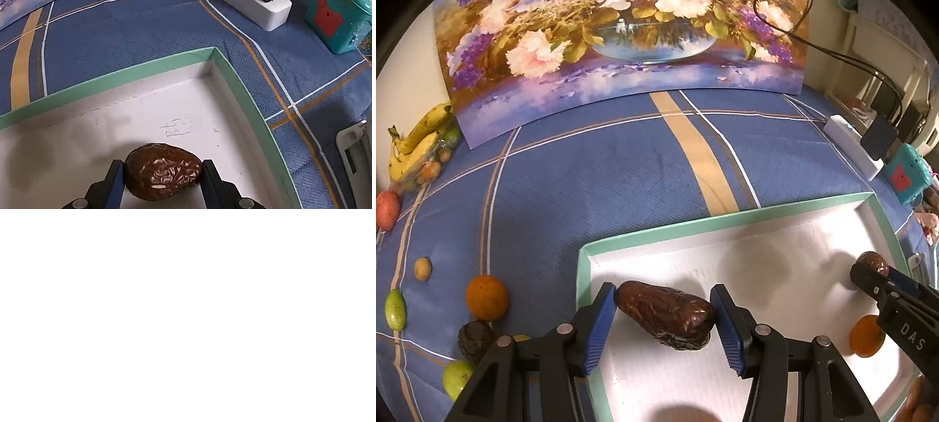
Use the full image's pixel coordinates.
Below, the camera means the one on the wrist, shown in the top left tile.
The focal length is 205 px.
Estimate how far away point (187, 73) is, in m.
0.159
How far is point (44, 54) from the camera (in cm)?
19.6
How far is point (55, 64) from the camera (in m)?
0.186
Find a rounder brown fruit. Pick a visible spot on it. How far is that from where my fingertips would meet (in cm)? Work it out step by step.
Where the fingertips would meet: at (162, 168), depth ≈ 12.9 cm
Rounder brown fruit: at (163, 172), depth ≈ 10.4 cm
Forward = object depth - fingertip depth = 10.4 - 12.9 = -2.5 cm
Right of the fingertips ≈ 0.0 cm
Down from the fingertips ≈ -0.5 cm
Distance = √(forward² + right² + down²) = √((-2.5)² + 0.0² + (-0.5)²) = 2.5 cm
